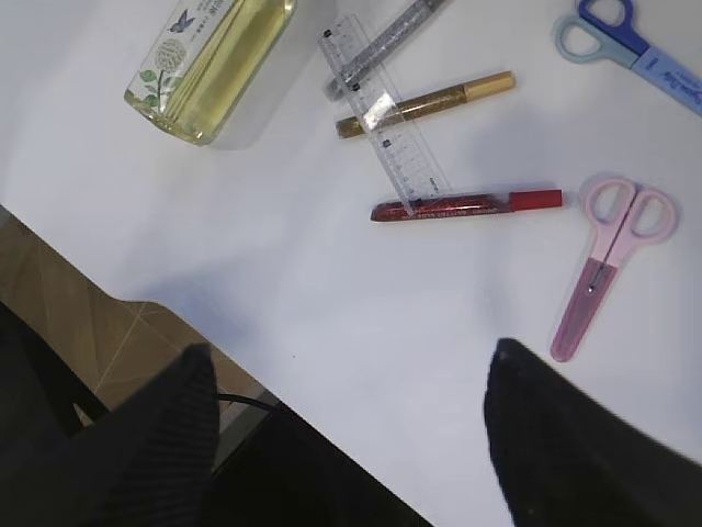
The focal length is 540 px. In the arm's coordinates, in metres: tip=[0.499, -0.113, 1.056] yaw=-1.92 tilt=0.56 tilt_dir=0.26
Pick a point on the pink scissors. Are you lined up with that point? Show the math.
Pink scissors: at (618, 238)
Going straight down, the gripper lands at: (474, 287)
Gap right in the picture ≈ 0.091 m
Gap up in the picture ≈ 0.032 m
Picture right, in the arm's axes = (cos(yaw), sin(yaw)) = (cos(-1.92), sin(-1.92)) = (-0.342, -0.940)
Picture up, in the arm's axes = (-sin(yaw), cos(yaw)) = (0.940, -0.342)
Move = gap right × picture right + gap up × picture up = 0.091 × (-0.342, -0.940) + 0.032 × (0.940, -0.342) = (-0.001, -0.096) m
Goal = tip + move = (0.499, -0.113) + (-0.001, -0.096) = (0.498, -0.209) m
Distance to move = √((-0.001)² + (-0.096)²) = 0.096 m
Lined up (within 0.02 m)? 0.096 ≥ 0.02, so no
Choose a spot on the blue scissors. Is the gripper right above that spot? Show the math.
Blue scissors: at (622, 44)
Going straight down, the gripper lands at: (474, 287)
Gap right in the picture ≈ 0.097 m
Gap up in the picture ≈ 0.159 m
Picture right, in the arm's axes = (cos(yaw), sin(yaw)) = (cos(-1.92), sin(-1.92)) = (-0.342, -0.940)
Picture up, in the arm's axes = (-sin(yaw), cos(yaw)) = (0.940, -0.342)
Move = gap right × picture right + gap up × picture up = 0.097 × (-0.342, -0.940) + 0.159 × (0.940, -0.342) = (0.116, -0.146) m
Goal = tip + move = (0.499, -0.113) + (0.116, -0.146) = (0.615, -0.259) m
Distance to move = √(0.116² + (-0.146)²) = 0.186 m
Lined up (within 0.02 m)? 0.186 ≥ 0.02, so no
